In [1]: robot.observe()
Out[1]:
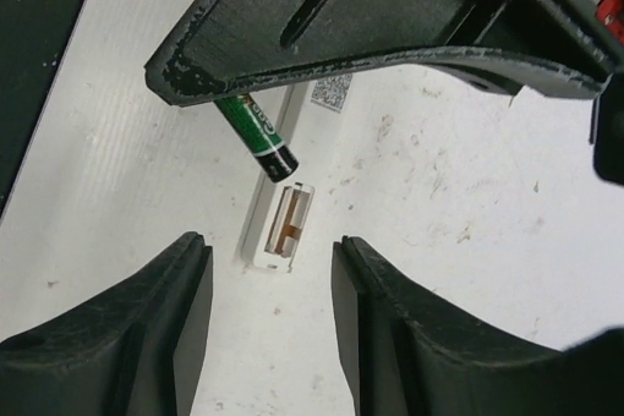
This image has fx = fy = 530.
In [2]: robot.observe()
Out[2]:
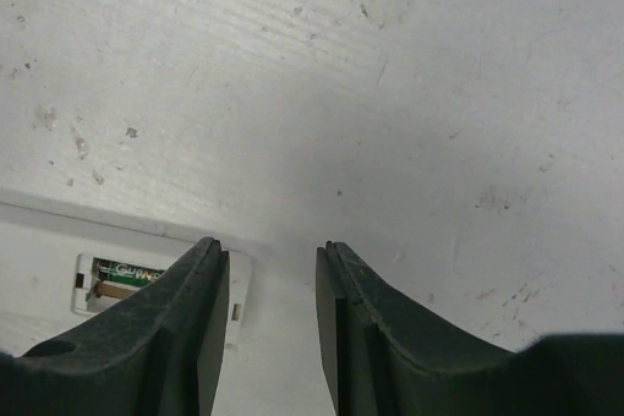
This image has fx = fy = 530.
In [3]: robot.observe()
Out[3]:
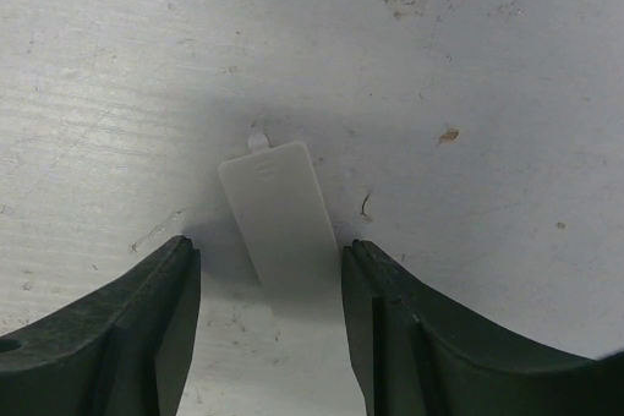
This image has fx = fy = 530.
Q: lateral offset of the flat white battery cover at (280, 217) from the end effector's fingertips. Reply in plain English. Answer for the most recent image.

With respect to the gripper tips, the lateral displacement of the flat white battery cover at (280, 217) is 0.3 cm right.

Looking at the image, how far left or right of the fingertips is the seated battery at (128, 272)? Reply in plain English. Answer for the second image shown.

Centering the tool tip on the seated battery at (128, 272) calls for a sideways translation of 5.2 cm left.

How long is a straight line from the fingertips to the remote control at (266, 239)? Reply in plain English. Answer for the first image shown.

Straight-line range from the fingertips to the remote control at (266, 239): 21.9 cm.

